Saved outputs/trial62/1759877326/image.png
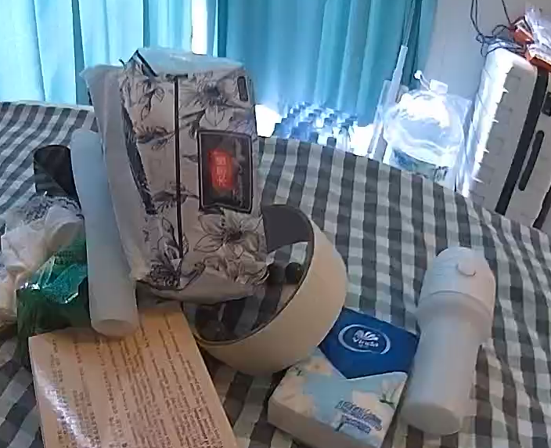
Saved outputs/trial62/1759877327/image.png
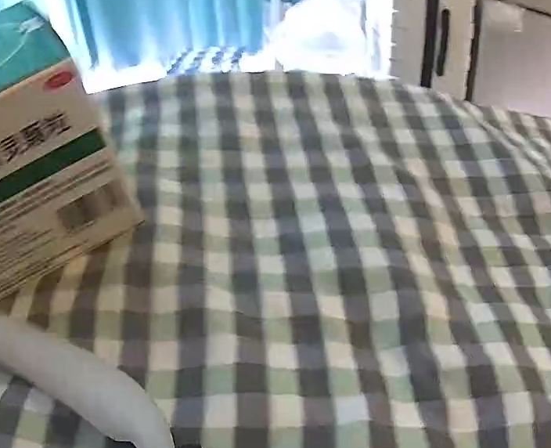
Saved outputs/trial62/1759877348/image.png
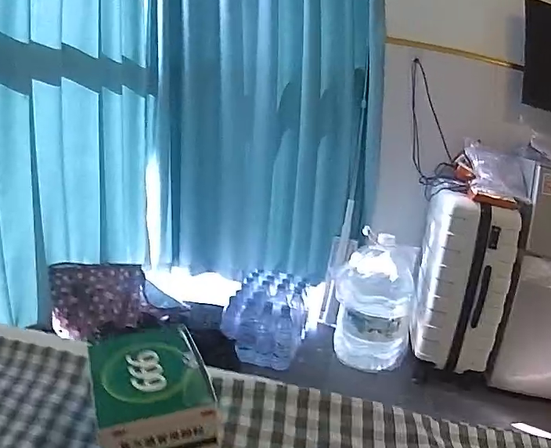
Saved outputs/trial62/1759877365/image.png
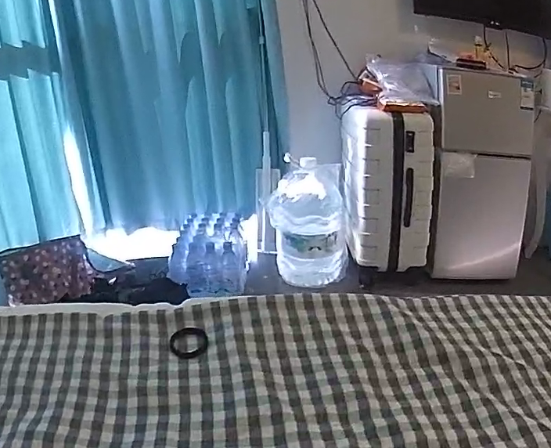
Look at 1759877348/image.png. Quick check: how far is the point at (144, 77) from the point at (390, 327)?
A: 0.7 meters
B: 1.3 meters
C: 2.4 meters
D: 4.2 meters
B: 1.3 meters
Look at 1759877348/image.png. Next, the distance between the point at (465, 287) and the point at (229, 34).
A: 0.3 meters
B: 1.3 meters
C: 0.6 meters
B: 1.3 meters
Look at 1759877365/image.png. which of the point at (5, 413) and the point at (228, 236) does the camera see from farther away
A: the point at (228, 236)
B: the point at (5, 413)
A: the point at (228, 236)
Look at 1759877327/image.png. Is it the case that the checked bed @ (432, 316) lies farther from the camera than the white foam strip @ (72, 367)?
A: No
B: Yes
B: Yes
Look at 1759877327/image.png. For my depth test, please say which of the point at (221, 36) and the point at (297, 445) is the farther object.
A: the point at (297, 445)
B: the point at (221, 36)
B: the point at (221, 36)
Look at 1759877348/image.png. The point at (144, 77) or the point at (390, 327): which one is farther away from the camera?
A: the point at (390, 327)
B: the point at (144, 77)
B: the point at (144, 77)
